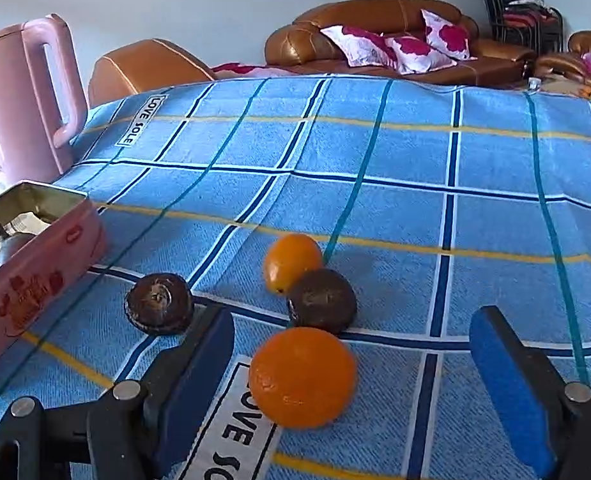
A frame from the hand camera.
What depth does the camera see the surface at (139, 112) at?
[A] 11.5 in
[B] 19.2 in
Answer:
B
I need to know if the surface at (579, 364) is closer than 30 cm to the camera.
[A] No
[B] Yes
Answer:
B
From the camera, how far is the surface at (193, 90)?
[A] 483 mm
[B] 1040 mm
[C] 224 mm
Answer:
A
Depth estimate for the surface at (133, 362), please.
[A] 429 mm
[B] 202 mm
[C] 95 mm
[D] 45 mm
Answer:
B
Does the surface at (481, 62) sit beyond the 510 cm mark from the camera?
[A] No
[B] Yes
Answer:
A
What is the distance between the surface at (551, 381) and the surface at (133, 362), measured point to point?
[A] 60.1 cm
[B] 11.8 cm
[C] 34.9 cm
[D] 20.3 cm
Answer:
D
